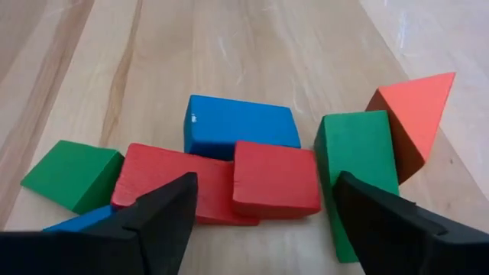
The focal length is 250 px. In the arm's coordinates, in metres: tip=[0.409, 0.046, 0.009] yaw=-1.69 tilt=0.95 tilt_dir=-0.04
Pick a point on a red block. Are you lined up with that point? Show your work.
Red block: at (275, 179)
Spot straight below the gripper: (269, 180)
Error right in the image ≈ 0.002 m
Error up in the image ≈ -0.001 m
Image right, in the arm's axes = (cos(yaw), sin(yaw)) = (cos(-1.69), sin(-1.69)) = (-0.119, -0.993)
Image up, in the arm's axes = (-sin(yaw), cos(yaw)) = (0.993, -0.119)
Move = error right × image right + error up × image up = 0.002 × (-0.119, -0.993) + (-0.001) × (0.993, -0.119) = (-0.001, -0.002) m
Goal = tip + move = (0.409, 0.046) + (-0.001, -0.002) = (0.408, 0.044) m
Length of the move = √((-0.001)² + (-0.002)²) = 0.002 m
Lined up (within 0.02 m)? 0.002 < 0.02, so yes
